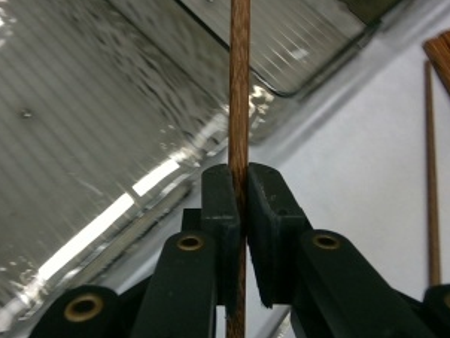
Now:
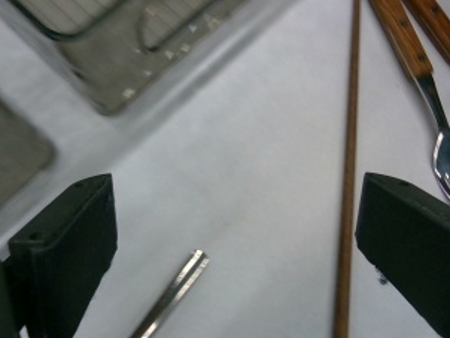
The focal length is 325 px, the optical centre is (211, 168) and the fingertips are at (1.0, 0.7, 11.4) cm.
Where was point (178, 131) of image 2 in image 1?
[303, 161]
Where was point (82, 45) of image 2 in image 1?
[288, 100]
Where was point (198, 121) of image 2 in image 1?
[318, 154]
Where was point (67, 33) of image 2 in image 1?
[285, 92]
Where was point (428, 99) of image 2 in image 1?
out of view
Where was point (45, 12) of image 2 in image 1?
[270, 78]
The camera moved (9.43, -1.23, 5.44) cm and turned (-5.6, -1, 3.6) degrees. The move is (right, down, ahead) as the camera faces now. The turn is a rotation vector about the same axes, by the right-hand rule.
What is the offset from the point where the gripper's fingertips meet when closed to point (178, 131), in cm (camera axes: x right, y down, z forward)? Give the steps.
Same point in image 1: (303, 161)
Lens distortion: small
Corrected for the turn = (303, 161) rotated by (5.6, 1, -3.6) degrees = (308, 123)
Shift in x = 308 − 178 = 130 px
Pixels from centre = 308 − 211 = 97 px
Depth = (focal length × move right − pixels from centre × move ahead) / shift = (325 × 9.43 − 97 × 5.44) / 130 = (3064.75 − 527.68) / 130 = 2537.07 / 130 = 19.5 cm
Right of the camera = (x − centre x) × depth / focal length = (178 − 211) × 19.5 / 325 = -2.0 cm
Down from the camera = (y − centre y) × depth / focal length = (131 − 168) × 19.5 / 325 = -2.2 cm
Offset = (right, down, depth) − fingertips = (-2.0, -2.2, 19.5) − (1.0, 0.7, 11.4) = (-3.0, -2.9, 8.1) cm
Between the fingers? no
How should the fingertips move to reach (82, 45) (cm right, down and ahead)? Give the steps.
Same point in image 1: (288, 100)
Lens distortion: small
Corrected for the turn = (288, 100) rotated by (5.6, 1, -3.6) degrees = (291, 61)
Shift in x = 291 − 82 = 209 px
Pixels from centre = 291 − 211 = 80 px
Depth = (focal length × move right − pixels from centre × move ahead) / shift = (325 × 9.43 − 80 × 5.44) / 209 = (3064.75 − 435.2) / 209 = 2629.55 / 209 = 12.6 cm
Right of the camera = (x − centre x) × depth / focal length = (82 − 211) × 12.6 / 325 = -5.0 cm
Down from the camera = (y − centre y) × depth / focal length = (45 − 168) × 12.6 / 325 = -4.8 cm
Offset = (right, down, depth) − fingertips = (-5.0, -4.8, 12.6) − (1.0, 0.7, 11.4) = (-6.0, -5.5, 1.2) cm
Between the fingers? no
